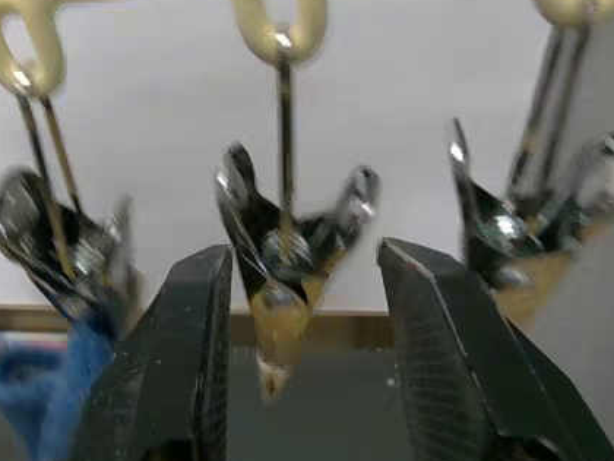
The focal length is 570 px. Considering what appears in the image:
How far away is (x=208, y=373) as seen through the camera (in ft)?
0.234

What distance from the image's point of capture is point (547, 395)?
0.070m

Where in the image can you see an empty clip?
(284, 239)

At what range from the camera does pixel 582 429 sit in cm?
6.8

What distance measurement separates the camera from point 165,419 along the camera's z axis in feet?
0.212

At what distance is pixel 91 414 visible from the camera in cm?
6.6

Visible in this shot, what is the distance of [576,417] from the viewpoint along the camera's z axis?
69 millimetres

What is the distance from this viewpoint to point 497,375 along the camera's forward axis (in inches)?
2.79
